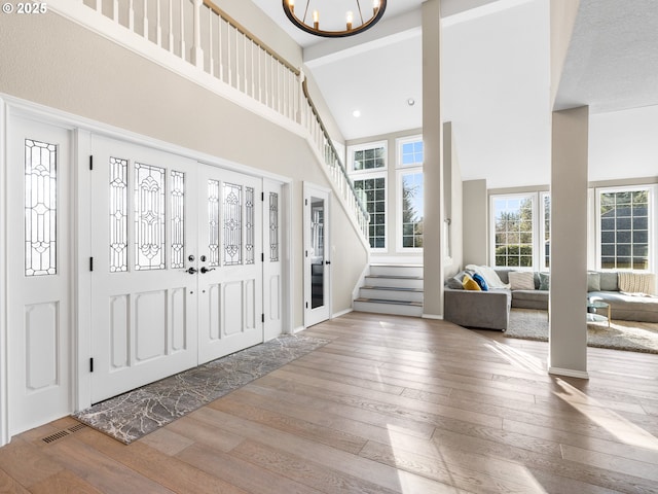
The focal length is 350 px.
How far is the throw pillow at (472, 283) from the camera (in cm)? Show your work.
Edges: (462, 276), (481, 290)
Actual size: about 37.3 cm
Apparent size = sqrt((481 - 462)^2 + (290 - 276)^2) = 24 px
Distance = focal length * actual size / apparent size = 350 * 37.3 / 24 = 544.0 cm
